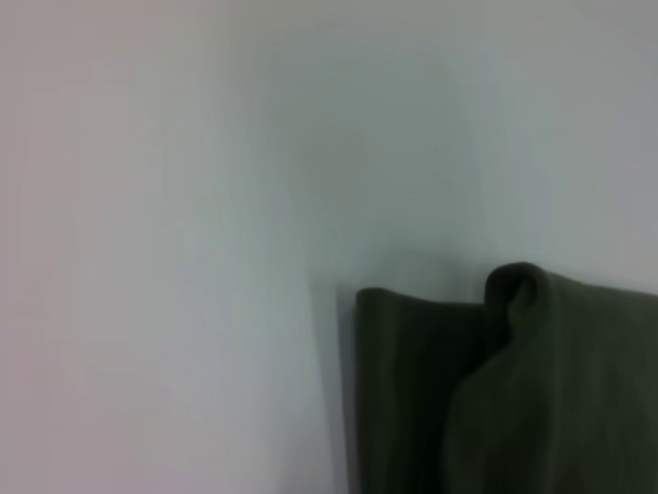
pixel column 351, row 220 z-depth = 22.7 cm
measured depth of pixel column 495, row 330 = 22.7 cm
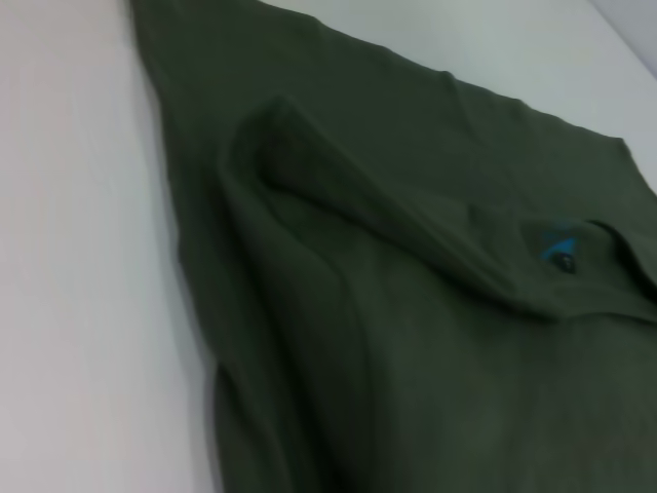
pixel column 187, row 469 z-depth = 19.6 cm
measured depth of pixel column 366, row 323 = 26.7 cm
